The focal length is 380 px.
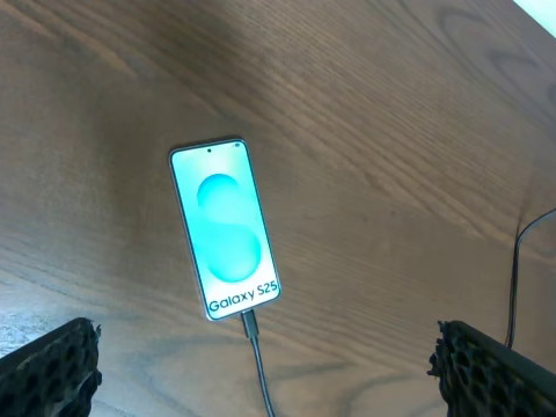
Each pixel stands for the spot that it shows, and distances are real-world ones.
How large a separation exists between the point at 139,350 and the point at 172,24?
27.1 cm

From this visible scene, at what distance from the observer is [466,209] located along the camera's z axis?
1.548 ft

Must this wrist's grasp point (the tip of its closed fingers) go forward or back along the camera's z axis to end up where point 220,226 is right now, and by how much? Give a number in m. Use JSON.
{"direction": "forward", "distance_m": 0.222}

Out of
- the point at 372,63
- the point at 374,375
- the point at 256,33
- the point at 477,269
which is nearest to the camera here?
the point at 256,33

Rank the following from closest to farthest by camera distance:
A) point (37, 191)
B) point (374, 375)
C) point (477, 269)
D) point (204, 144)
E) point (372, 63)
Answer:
point (37, 191)
point (204, 144)
point (374, 375)
point (372, 63)
point (477, 269)

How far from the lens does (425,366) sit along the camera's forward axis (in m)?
0.425

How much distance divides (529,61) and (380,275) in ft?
1.356

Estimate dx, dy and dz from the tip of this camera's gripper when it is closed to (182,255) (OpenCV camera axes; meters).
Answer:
(-0.076, 0.005, 0.215)

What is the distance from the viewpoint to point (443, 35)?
0.473m

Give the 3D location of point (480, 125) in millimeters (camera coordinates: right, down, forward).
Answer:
(262, -108, 495)

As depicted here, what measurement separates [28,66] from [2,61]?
1.6cm

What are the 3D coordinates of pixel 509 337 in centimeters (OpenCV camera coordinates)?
(29.9, 16.7, 49.3)

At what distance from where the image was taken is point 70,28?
282 mm

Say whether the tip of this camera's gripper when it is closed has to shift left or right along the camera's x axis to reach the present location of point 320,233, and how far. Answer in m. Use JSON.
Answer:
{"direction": "right", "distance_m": 0.045}

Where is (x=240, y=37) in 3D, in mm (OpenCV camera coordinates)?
(-35, -158, 347)

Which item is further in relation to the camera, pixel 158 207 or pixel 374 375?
pixel 374 375

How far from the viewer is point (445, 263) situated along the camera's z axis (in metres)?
0.449

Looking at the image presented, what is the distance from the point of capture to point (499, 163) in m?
0.509

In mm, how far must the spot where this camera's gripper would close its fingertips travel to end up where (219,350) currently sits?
245

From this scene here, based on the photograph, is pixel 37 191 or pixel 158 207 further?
pixel 158 207

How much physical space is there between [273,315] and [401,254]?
165 millimetres

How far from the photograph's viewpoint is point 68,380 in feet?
0.272

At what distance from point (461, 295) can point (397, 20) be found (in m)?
0.335

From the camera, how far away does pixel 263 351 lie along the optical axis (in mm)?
337

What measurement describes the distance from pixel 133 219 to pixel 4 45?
15.4 centimetres

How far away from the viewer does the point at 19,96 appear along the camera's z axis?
0.264 meters

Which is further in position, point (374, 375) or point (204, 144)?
point (374, 375)
